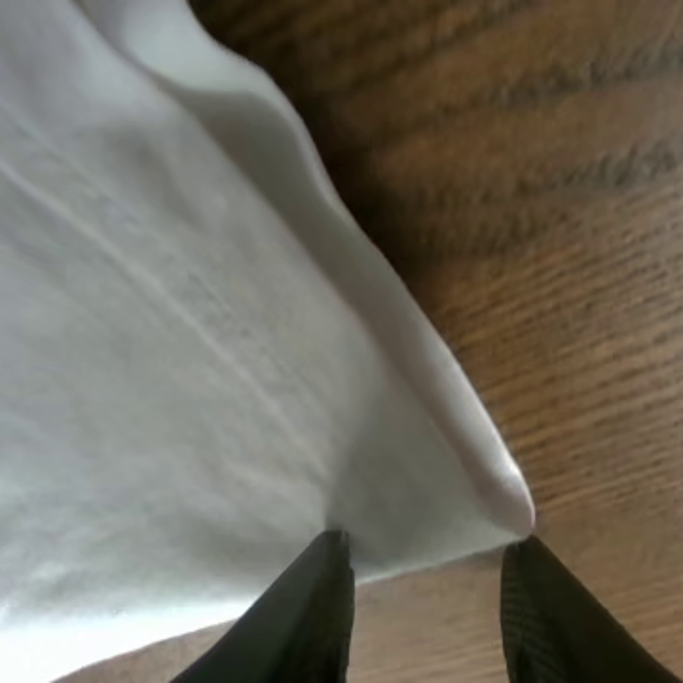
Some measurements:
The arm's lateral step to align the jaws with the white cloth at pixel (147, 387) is 1.6 inches to the left.
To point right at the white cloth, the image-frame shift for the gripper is up.
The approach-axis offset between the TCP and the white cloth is 0.3 inches.
